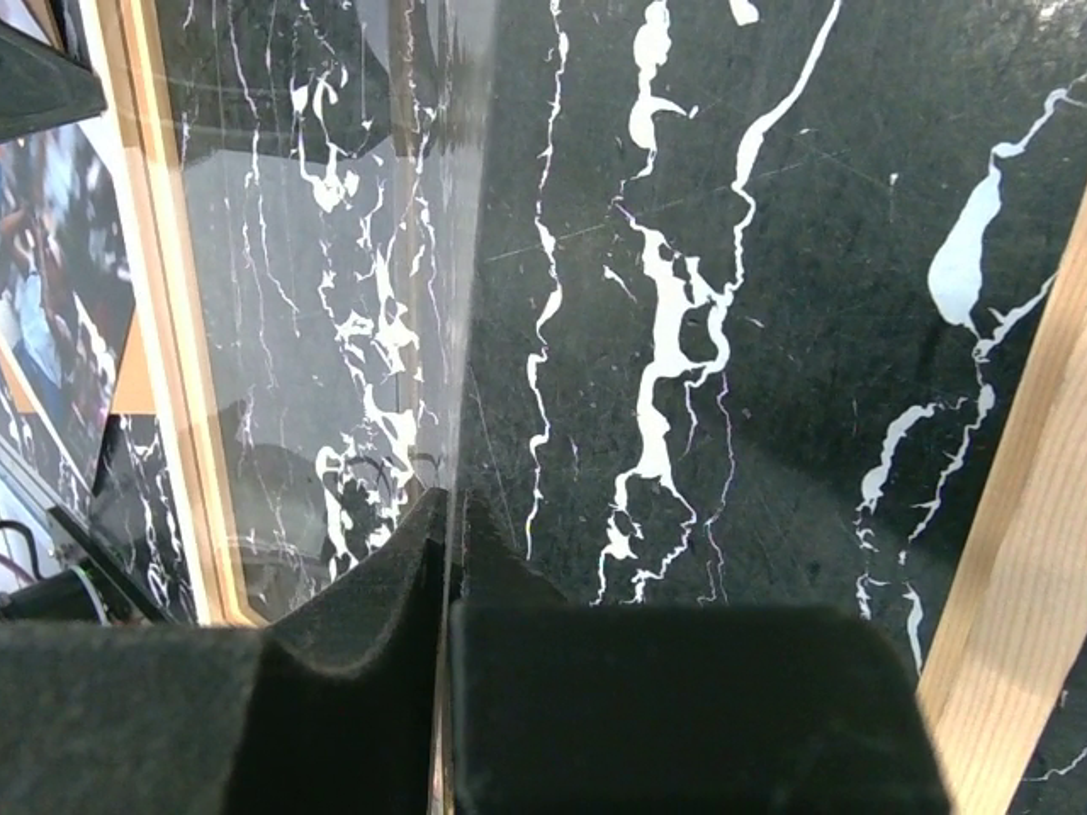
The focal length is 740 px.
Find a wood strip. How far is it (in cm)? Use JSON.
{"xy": [129, 67], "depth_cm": 28.0}
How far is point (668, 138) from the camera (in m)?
0.16
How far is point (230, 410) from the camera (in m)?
0.34
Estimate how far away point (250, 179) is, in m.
0.27
